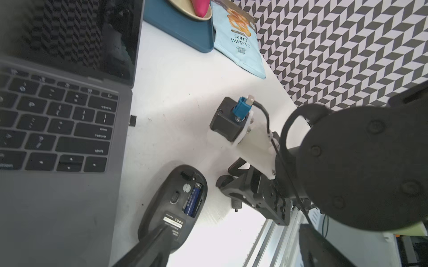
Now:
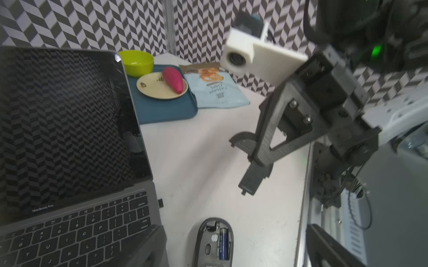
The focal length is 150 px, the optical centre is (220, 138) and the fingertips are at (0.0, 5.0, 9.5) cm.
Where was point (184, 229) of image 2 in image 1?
[151, 164]
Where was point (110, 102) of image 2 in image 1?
out of view
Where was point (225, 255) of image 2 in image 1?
[191, 211]
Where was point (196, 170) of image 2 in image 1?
[187, 107]
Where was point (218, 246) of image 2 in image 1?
[187, 199]
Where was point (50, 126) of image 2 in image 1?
out of view
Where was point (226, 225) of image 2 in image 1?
[203, 181]
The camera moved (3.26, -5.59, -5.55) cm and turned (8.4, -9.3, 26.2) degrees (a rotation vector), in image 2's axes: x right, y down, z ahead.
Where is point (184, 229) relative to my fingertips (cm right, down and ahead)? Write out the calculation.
Same point in image 1: (151, 164)
Lens distortion: small, but non-square pixels can throw off triangulation
Depth ≈ 25.4 cm
Right of the camera ≈ -6.3 cm
Down from the camera ≈ 14.6 cm
Offset = (right, down, depth) - fingertips = (-6.3, 14.6, 25.4) - (0.0, 5.0, 9.5) = (-6.3, 9.6, 15.9) cm
Between the fingers? no
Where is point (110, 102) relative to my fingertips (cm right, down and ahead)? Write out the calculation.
Same point in image 1: out of view, so can't triangulate
Depth ≈ 22.1 cm
Right of the camera ≈ -16.4 cm
Down from the camera ≈ -4.9 cm
Offset = (right, down, depth) - fingertips = (-16.4, -4.9, 22.1) - (0.0, 5.0, 9.5) = (-16.4, -9.9, 12.6) cm
Between the fingers? no
